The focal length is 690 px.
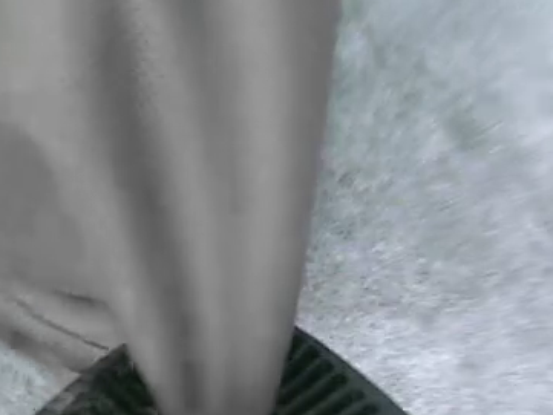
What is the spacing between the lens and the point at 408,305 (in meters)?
0.221

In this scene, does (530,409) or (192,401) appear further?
(530,409)

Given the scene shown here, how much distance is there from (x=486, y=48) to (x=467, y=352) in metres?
0.097

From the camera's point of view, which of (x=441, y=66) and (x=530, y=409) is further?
(x=530, y=409)

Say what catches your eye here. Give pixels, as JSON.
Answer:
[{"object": "olive shirt", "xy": [173, 147]}]

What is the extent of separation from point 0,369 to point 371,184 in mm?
136

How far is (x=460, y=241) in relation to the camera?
21.4cm

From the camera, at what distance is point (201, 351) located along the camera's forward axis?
4.66 inches

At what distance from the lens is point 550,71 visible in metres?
0.198

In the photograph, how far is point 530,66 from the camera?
0.197m

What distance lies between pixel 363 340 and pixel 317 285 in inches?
0.98

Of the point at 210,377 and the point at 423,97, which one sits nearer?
the point at 210,377

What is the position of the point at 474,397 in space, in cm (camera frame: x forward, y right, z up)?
(23.1, 6.6, -6.3)

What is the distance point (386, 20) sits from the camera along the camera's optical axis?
0.194 metres

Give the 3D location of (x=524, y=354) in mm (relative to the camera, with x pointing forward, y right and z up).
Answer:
(226, 81, -48)

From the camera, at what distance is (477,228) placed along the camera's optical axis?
0.213 metres

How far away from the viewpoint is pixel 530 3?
192mm
